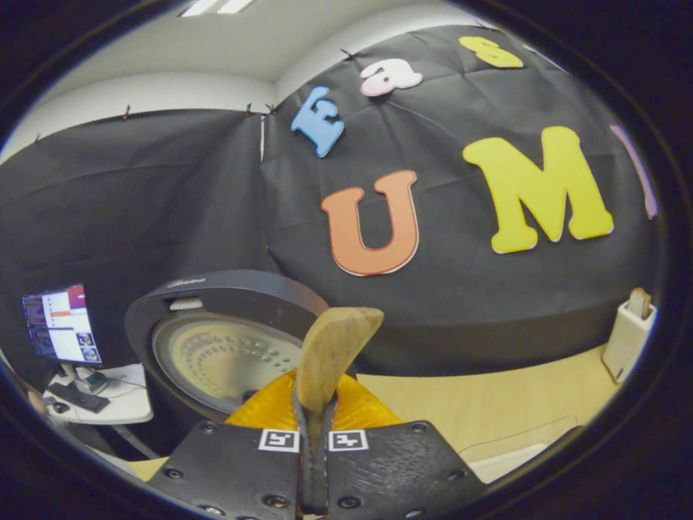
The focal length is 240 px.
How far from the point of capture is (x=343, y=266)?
0.76 meters

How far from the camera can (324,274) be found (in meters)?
0.81

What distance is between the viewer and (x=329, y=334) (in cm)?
9.8

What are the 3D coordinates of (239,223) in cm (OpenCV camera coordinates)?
(-46.3, -19.3, 96.0)

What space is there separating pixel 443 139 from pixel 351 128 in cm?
35.6

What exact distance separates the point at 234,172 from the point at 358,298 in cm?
86.6

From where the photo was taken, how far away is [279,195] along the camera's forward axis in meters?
0.96

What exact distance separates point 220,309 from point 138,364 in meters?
1.04

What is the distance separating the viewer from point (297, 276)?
88.0 cm

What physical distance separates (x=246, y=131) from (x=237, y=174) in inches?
13.17

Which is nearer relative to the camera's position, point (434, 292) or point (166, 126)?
point (434, 292)

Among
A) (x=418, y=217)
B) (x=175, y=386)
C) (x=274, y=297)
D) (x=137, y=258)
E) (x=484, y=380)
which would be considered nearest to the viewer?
(x=274, y=297)

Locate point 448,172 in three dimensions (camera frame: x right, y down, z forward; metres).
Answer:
(0.280, -0.266, 0.555)

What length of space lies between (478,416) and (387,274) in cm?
49.0

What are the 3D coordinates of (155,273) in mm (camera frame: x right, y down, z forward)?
(-793, 43, 756)

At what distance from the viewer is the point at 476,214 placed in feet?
1.70

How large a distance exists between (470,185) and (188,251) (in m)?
1.04

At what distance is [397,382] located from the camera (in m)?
0.55

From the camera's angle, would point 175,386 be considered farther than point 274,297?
Yes

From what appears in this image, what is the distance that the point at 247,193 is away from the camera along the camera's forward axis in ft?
3.27

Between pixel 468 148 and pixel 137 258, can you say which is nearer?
pixel 468 148

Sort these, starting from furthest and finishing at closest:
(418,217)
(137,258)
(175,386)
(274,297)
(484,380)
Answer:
(137,258) → (418,217) → (484,380) → (175,386) → (274,297)

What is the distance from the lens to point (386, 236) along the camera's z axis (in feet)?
2.22
